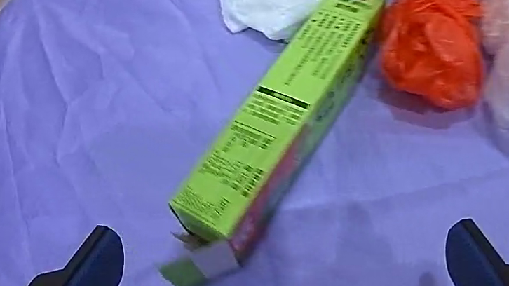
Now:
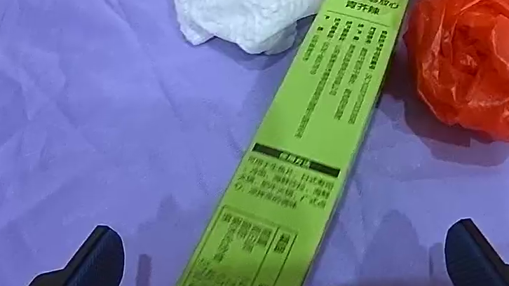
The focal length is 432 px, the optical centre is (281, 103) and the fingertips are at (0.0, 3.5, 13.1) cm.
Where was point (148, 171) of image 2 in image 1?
[189, 115]
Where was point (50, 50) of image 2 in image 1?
[121, 29]
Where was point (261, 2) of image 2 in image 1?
[280, 3]
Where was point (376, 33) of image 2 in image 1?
[352, 24]
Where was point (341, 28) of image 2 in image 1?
[328, 20]
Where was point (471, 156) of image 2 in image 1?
[424, 120]
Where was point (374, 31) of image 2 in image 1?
[350, 23]
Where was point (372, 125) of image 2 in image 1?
[353, 94]
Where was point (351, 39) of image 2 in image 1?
[333, 28]
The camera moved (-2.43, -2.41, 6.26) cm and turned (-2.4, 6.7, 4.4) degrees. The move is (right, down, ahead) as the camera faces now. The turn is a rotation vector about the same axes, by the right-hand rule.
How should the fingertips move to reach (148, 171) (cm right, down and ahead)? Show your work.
Same point in image 1: (189, 115)
Lens distortion: small
Corrected for the turn = (189, 115) rotated by (2.4, -6.7, -4.4) degrees = (135, 106)
Shift in y = 106 - 171 = -65 px
Pixels from centre = 106 - 103 = 3 px
Depth = (focal length * move down - pixels from centre * move ahead) / shift = (432 * (-2.41) - 3 * 6.26) / (-65) = (-1041.12 - 18.78) / (-65) = -1059.9 / (-65) = 16.3 cm
Right of the camera: about -5.2 cm
Down from the camera: about 2.7 cm
Offset = (right, down, depth) - fingertips = (-5.2, 2.7, 16.3) - (0.0, 3.5, 13.1) = (-5.2, -0.8, 3.2) cm
Would closing now pinch that exact spot? no
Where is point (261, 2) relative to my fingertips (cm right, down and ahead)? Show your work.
Same point in image 1: (280, 3)
Lens distortion: small
Corrected for the turn = (280, 3) rotated by (2.4, -6.7, -4.4) degrees = (220, -15)
Shift in x = 220 - 261 = -41 px
Pixels from centre = 220 - 281 = -61 px
Depth = (focal length * move right - pixels from centre * move ahead) / shift = (432 * (-2.43) - (-61) * 6.26) / (-41) = (-1049.76 - (-381.86)) / (-41) = -667.9 / (-41) = 16.3 cm
Right of the camera = (x - centre x) * depth / focal length = (261 - 281) * 16.3 / 432 = -0.8 cm
Down from the camera = (y - centre y) * depth / focal length = (2 - 103) * 16.3 / 432 = -3.8 cm
Offset = (right, down, depth) - fingertips = (-0.8, -3.8, 16.3) - (0.0, 3.5, 13.1) = (-0.8, -7.3, 3.2) cm
Would closing now pinch that exact spot? no
